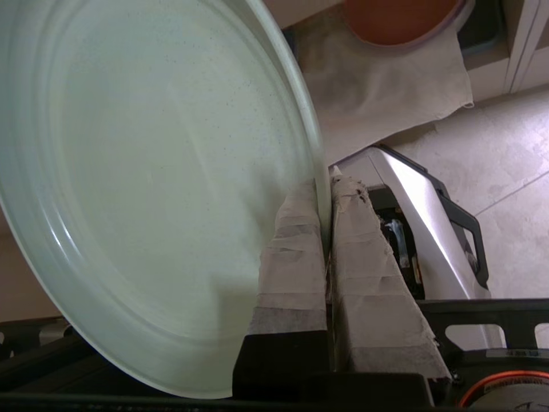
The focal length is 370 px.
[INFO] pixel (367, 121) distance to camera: 0.67 meters
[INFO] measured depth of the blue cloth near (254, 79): no blue cloth visible
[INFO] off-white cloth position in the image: (390, 86)
